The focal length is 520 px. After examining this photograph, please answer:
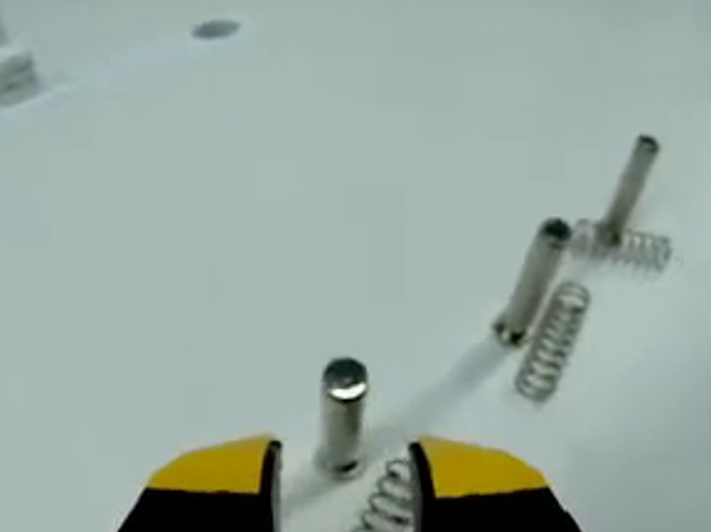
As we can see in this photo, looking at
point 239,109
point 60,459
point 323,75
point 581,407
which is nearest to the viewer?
point 60,459

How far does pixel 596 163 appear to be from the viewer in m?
0.287

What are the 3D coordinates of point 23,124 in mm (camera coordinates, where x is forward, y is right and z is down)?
(292, -224, -89)

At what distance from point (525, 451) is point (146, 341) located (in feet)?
0.484

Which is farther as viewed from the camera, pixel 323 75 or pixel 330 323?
pixel 323 75

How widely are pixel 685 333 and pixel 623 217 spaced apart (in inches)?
2.54

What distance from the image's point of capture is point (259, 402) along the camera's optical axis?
0.180 metres

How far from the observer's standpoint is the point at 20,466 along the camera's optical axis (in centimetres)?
15.1

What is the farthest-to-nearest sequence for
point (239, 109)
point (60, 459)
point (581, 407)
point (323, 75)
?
point (323, 75), point (239, 109), point (581, 407), point (60, 459)

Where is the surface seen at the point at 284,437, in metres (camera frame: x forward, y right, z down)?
(0.173, -0.024, 0.059)

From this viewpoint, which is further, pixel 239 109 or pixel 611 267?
pixel 239 109

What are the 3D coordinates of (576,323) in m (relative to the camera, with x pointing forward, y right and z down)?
(0.208, 0.094, 0.026)

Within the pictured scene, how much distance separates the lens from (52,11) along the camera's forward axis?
0.442m

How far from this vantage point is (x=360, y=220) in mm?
246

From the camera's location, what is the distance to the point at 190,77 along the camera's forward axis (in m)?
0.336

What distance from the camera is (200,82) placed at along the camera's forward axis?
330 millimetres

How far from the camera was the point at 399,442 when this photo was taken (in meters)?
0.173

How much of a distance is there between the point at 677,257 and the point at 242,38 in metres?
0.348

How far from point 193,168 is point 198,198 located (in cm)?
2.6

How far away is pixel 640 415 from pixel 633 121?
0.763 feet

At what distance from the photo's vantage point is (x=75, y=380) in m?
0.178

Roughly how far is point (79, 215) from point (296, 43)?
0.737 feet

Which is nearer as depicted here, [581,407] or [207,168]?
[581,407]
